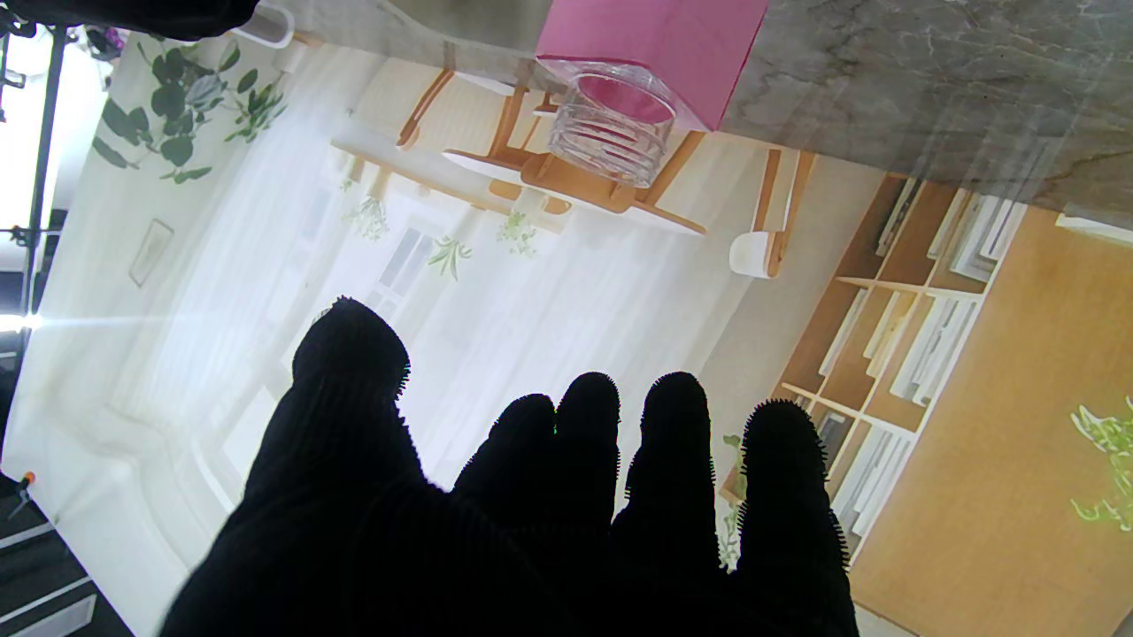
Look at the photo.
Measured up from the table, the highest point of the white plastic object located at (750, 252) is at 12.9 cm.
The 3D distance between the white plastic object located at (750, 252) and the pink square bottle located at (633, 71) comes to 36.5 cm.
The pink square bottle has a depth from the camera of 16.2 cm.
